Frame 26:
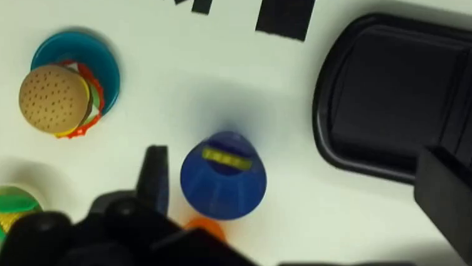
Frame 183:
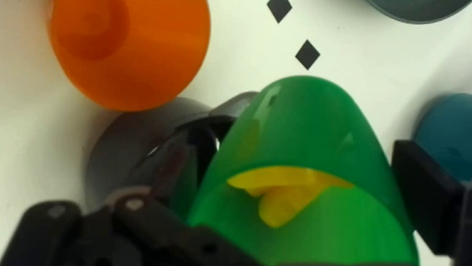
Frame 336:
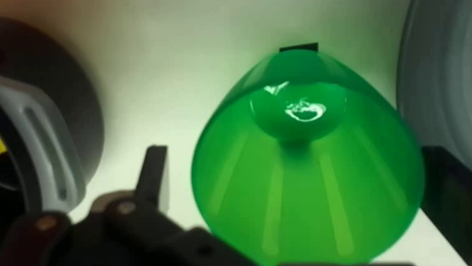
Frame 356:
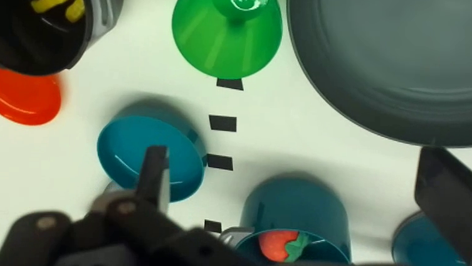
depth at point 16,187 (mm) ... 571
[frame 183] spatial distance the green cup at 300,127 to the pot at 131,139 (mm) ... 144
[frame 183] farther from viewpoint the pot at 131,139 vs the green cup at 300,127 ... pot
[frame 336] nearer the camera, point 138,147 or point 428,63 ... point 428,63
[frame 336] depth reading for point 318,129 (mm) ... 228
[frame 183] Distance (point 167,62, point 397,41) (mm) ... 266
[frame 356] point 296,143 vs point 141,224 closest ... point 141,224
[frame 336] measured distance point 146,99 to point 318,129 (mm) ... 90
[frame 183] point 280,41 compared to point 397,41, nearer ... point 280,41
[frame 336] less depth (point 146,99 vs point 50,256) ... point 50,256
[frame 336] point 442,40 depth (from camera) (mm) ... 200
